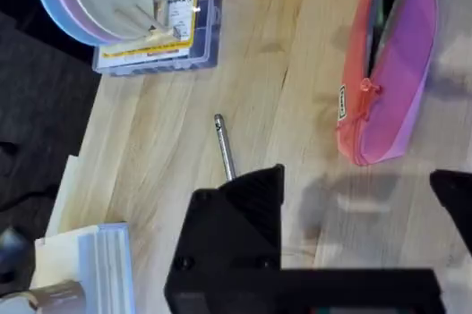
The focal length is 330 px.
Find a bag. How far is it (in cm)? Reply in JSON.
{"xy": [381, 91], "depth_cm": 30.8}
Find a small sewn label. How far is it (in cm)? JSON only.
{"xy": [341, 100], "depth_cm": 36.3}
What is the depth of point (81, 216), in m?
0.50
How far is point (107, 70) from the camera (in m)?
0.50
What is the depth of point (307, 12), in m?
0.44
